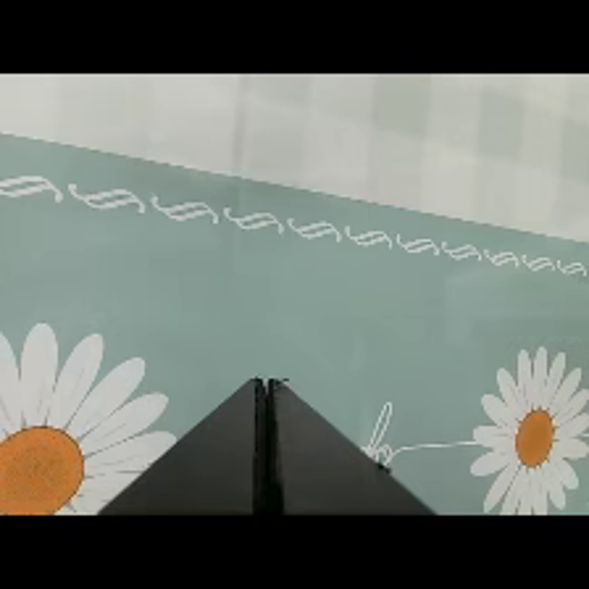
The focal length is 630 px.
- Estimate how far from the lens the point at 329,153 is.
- 31.7 cm.
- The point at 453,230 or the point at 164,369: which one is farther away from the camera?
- The point at 453,230.
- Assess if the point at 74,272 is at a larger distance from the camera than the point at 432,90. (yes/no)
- No.
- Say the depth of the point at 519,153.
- 38.6 cm.
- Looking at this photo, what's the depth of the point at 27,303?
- 24.9 cm.
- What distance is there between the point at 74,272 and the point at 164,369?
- 5.7 cm.
